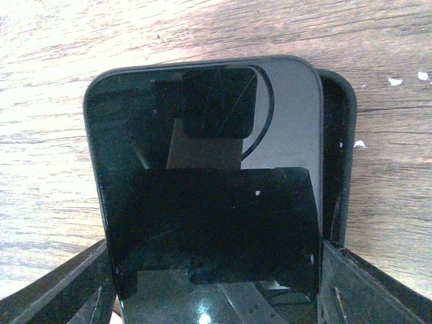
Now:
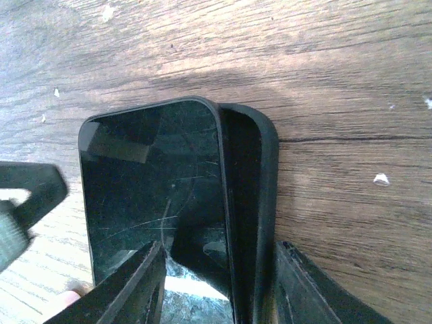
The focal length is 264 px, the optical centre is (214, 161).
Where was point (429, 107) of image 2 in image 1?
[391, 84]
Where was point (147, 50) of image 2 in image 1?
[131, 41]
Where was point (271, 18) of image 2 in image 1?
[257, 11]
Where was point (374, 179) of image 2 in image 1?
[354, 145]
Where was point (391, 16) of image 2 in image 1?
[359, 12]
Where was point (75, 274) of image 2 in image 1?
hidden
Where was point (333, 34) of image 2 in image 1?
[313, 25]
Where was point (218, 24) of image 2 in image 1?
[206, 16]
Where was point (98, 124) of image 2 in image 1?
moved
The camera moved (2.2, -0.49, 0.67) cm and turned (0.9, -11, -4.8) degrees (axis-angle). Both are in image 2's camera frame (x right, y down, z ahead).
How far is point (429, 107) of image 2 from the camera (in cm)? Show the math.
Same point in image 1: (391, 84)
Lens distortion: small
Without the rotation = (391, 84) rotated by (-0.9, 11, 4.8) degrees = (483, 96)
Parallax in x = 483 - 429 = 54 px
Pixels from centre = 483 - 214 = 269 px
Depth = (focal length * move right - pixels from centre * move ahead) / parallax = (264 * 2.2 - 269 * 0.67) / 54 = (580.8 - 180.23) / 54 = 400.57 / 54 = 7.4 cm
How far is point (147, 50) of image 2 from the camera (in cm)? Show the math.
Same point in image 1: (131, 41)
Lens distortion: small
Without the rotation = (131, 41) rotated by (-0.9, 11, 4.8) degrees = (194, 46)
Parallax in x = 194 - 147 = 47 px
Pixels from centre = 194 - 214 = -20 px
Depth = (focal length * move right - pixels from centre * move ahead) / parallax = (264 * 2.2 - (-20) * 0.67) / 47 = (580.8 - (-13.4)) / 47 = 594.2 / 47 = 12.6 cm
